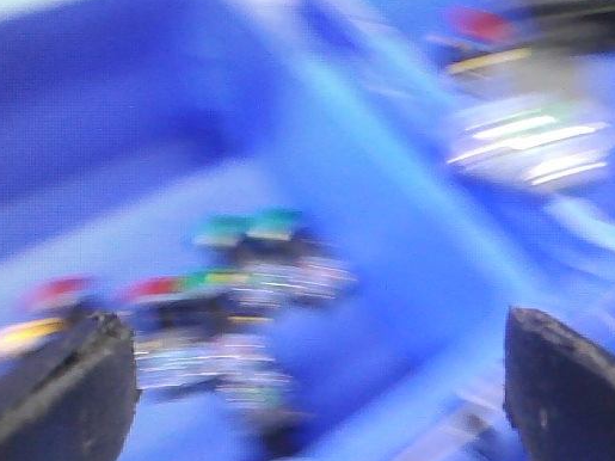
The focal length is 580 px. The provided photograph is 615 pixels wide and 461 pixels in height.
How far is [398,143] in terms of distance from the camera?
1.029 feet

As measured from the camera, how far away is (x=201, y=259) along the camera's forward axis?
17.57 inches

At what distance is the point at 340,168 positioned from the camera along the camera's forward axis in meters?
0.359

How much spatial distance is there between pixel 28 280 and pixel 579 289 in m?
0.367

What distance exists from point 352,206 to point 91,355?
28.6 cm

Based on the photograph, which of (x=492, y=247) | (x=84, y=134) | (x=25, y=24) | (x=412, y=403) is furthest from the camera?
(x=84, y=134)

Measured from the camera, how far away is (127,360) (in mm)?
102

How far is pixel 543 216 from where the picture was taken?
1.035 ft

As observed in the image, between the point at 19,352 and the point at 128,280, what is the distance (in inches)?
3.48

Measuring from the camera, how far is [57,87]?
15.84 inches

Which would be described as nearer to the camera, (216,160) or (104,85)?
(104,85)

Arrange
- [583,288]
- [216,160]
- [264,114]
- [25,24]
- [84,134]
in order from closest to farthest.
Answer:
[583,288], [25,24], [264,114], [84,134], [216,160]

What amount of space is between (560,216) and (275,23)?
202mm

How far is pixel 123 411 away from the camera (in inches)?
4.08

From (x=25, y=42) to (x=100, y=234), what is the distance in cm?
15.0

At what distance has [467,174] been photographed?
0.341 meters

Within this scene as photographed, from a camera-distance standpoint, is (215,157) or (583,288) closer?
(583,288)

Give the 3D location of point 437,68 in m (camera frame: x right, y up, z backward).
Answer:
(0.130, 0.161, -0.579)

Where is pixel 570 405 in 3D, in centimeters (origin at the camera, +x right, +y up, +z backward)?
(3.8, -2.5, -8.5)

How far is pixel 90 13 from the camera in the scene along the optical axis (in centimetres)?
37.4

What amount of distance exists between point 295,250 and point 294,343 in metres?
0.066

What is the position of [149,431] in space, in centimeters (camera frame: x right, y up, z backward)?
(-10.1, -12.9, -38.1)

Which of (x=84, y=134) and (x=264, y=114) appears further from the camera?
(x=84, y=134)
